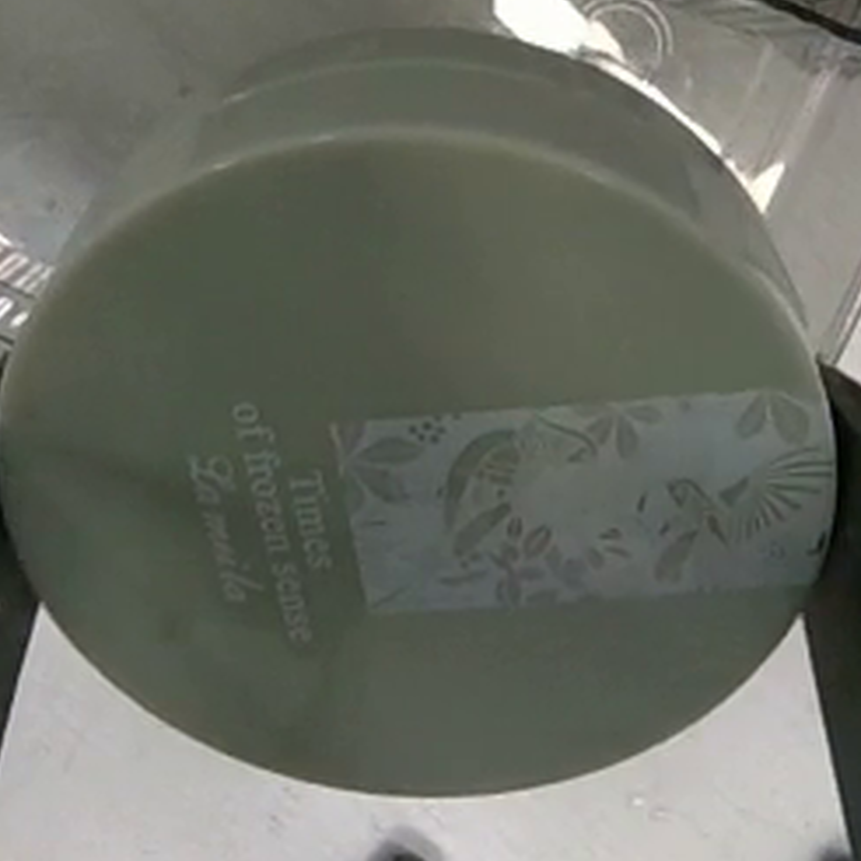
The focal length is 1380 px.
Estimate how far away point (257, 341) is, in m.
0.114
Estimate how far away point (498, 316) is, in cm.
11.3
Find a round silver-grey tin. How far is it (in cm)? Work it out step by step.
Location: (428, 400)
Opposite edges: (15, 538), (797, 306)
Span in pixels = sqrt((797 - 15)^2 + (538 - 306)^2) = 816 px
Actual span ≈ 7.3 cm
Depth = focal length * actual span / span in pixels = 1380 * 7.3 / 816 = 12.3 cm
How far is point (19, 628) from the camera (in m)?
0.136
